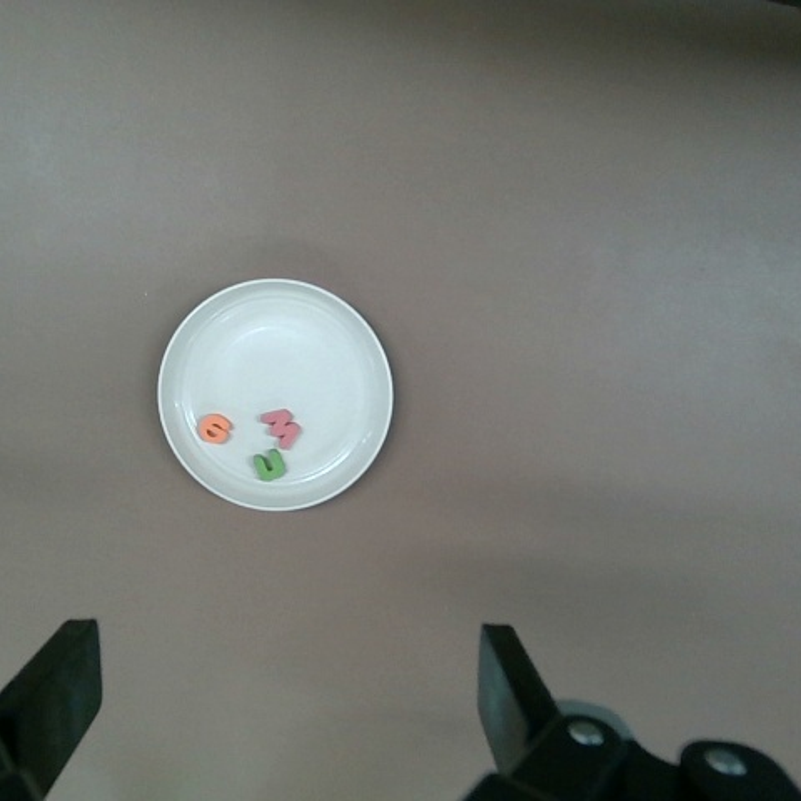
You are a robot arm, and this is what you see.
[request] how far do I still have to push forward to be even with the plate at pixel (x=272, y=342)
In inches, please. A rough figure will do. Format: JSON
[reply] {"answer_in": 16}
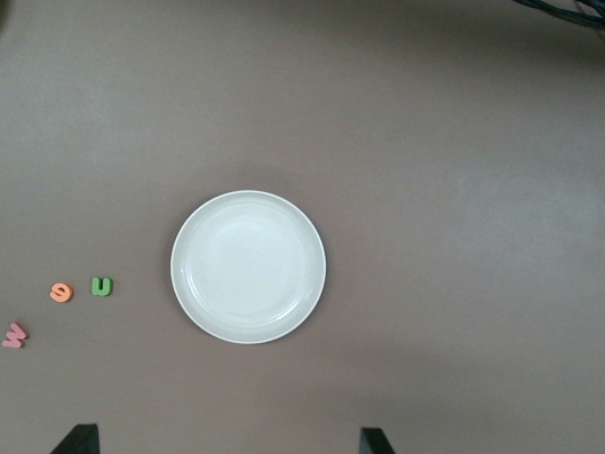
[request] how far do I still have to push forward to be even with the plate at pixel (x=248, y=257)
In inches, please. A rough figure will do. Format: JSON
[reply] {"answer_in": 17}
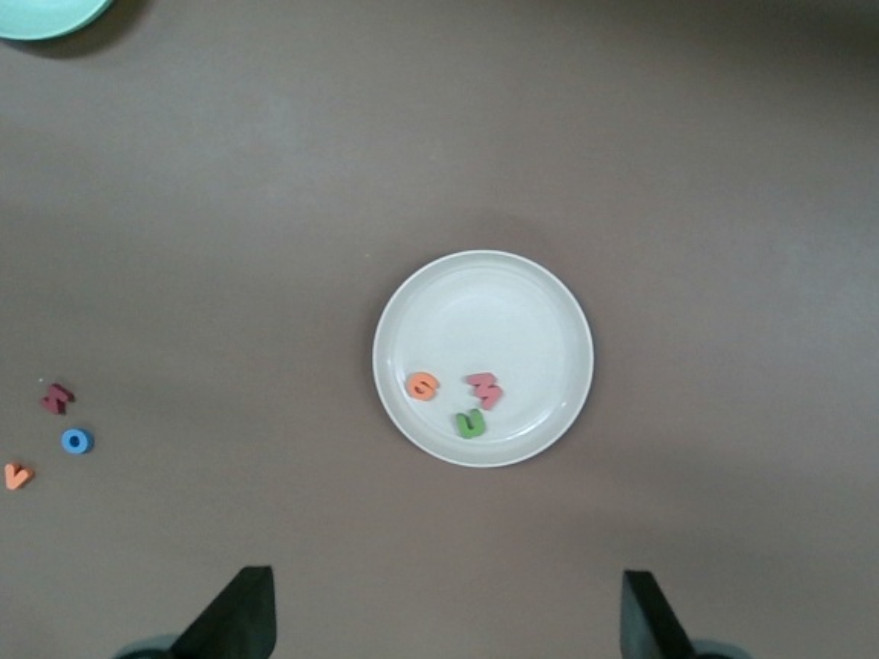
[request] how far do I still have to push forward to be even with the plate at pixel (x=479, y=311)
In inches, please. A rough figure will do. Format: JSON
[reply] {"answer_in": 15}
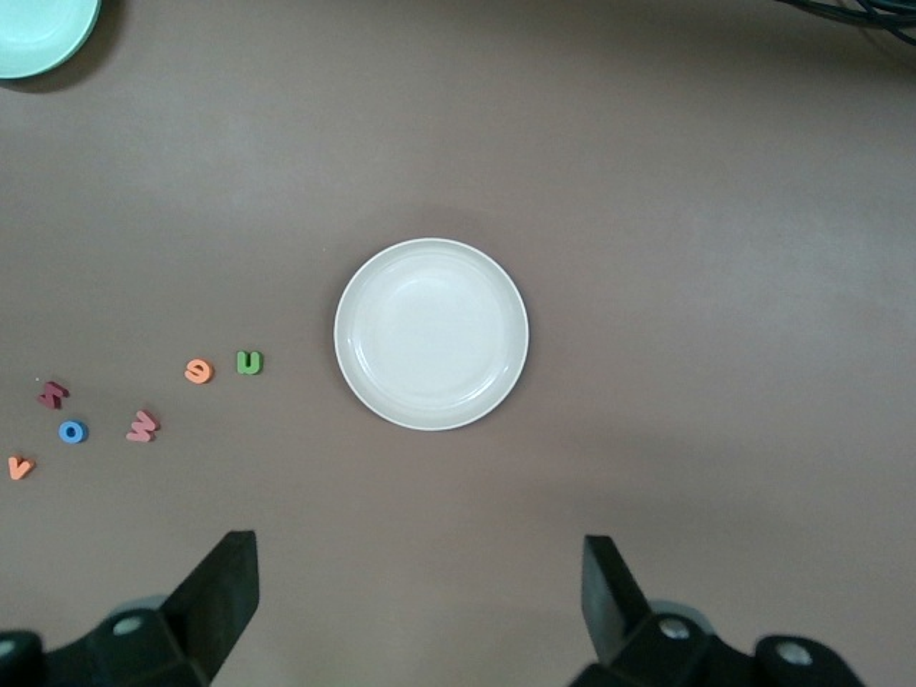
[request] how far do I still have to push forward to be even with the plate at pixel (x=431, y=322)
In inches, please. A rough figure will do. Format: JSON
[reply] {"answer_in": 17}
